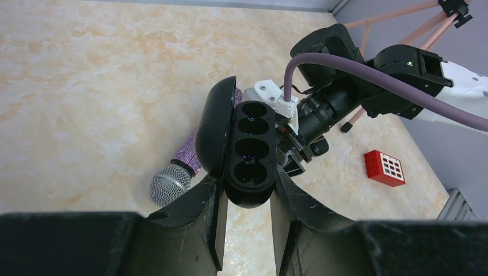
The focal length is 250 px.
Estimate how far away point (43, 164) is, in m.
0.292
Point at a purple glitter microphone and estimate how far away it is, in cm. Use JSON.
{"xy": [171, 180], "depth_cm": 30.9}
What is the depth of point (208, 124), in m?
0.107
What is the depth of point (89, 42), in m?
0.382
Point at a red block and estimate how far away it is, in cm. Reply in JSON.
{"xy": [383, 165], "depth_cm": 58.3}
